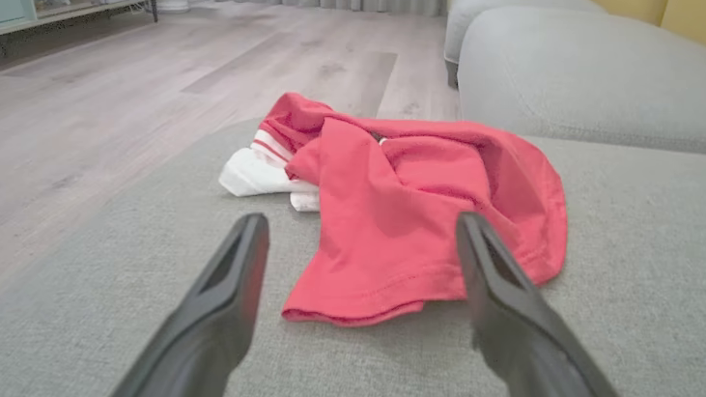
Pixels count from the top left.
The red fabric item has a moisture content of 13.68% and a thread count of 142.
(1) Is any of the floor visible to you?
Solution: Yes, a pale wood-look floor is visible in the background.
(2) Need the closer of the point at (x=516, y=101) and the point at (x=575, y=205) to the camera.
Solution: the point at (x=575, y=205)
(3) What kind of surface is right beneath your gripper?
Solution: A grey fabric seat, like a sofa
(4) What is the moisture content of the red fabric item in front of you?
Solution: 13.68%
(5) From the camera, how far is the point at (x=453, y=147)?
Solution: approximately 291 mm
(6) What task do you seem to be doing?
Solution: I seem to be about to pick up or fold a crumpled piece of clothing.
